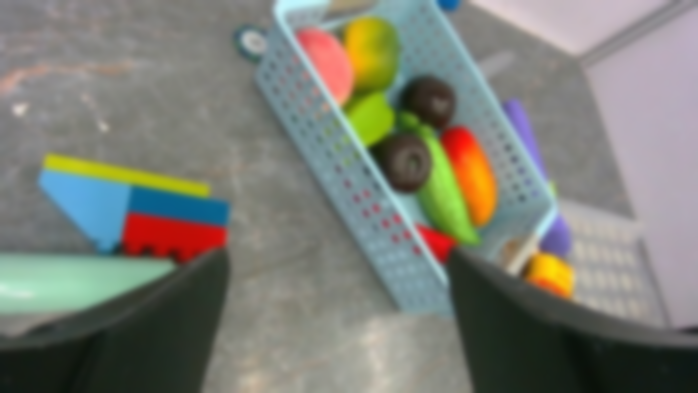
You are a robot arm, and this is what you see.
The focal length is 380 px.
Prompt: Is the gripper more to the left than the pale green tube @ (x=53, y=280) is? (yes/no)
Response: No.

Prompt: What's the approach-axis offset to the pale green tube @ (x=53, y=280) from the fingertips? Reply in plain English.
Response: Moving straight along its axis, the tool tip reaches the level of the pale green tube @ (x=53, y=280) after 2.1cm.

